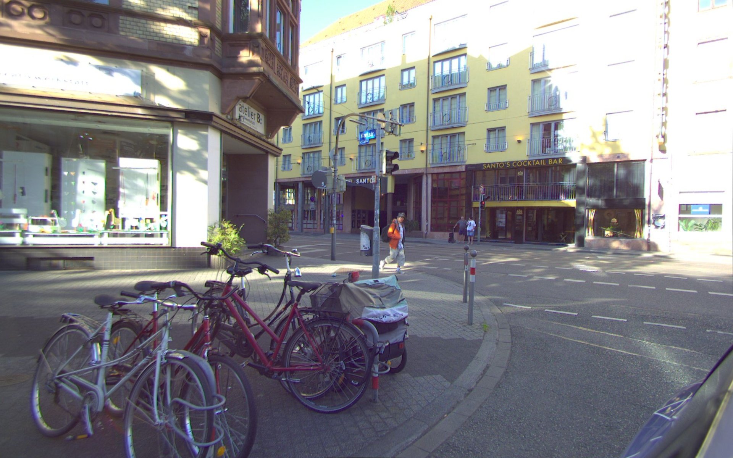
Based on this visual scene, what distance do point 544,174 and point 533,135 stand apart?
2507 millimetres

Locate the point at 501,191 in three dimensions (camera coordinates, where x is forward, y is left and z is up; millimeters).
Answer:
(27572, -10154, 2346)

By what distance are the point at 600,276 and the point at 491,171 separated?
1758cm

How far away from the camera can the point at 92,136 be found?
1103 cm

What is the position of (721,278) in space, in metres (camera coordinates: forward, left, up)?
(9.48, -8.99, -1.30)

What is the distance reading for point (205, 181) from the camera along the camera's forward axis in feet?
28.6

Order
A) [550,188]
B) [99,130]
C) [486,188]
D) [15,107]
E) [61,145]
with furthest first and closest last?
[486,188], [550,188], [61,145], [99,130], [15,107]

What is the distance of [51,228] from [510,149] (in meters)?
24.3

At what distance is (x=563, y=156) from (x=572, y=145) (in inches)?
33.6

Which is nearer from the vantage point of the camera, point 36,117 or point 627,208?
point 36,117

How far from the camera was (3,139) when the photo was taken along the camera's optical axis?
9307 mm

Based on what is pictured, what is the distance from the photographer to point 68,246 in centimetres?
788

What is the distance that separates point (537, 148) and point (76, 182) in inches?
938

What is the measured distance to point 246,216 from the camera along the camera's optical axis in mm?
12267

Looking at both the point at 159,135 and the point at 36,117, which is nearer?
the point at 36,117

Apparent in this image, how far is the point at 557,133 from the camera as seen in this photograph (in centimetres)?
2347

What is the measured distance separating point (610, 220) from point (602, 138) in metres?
6.00

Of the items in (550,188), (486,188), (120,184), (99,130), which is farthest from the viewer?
(486,188)

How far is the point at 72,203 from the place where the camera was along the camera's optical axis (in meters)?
8.57

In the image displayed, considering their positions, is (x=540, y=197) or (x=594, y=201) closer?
(x=594, y=201)

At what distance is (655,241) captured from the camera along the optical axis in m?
20.7

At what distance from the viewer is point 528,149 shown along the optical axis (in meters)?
24.4

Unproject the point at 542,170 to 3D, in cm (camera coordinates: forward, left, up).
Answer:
(2445, -1166, 335)
